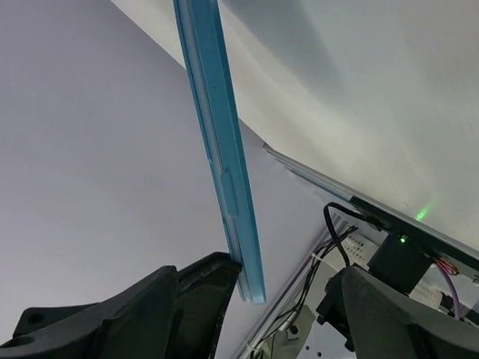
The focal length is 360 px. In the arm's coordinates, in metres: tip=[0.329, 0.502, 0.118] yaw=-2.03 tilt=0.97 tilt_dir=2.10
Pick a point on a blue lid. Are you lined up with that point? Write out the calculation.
Blue lid: at (198, 15)
Where the gripper would land if lowered vertically: (416, 69)
Gap right in the image ≈ -0.076 m
Gap up in the image ≈ 0.017 m
Image right, in the arm's axes = (cos(yaw), sin(yaw)) = (cos(-2.03), sin(-2.03)) = (-0.443, -0.896)
Image up, in the arm's axes = (-sin(yaw), cos(yaw)) = (0.896, -0.443)
Move = gap right × image right + gap up × image up = -0.076 × (-0.443, -0.896) + 0.017 × (0.896, -0.443) = (0.049, 0.061) m
Target = tip + move = (0.329, 0.502) + (0.049, 0.061) = (0.378, 0.563) m
Length of the move = √(0.049² + 0.061²) = 0.078 m
Lined up (within 0.02 m)? 0.078 ≥ 0.02, so no
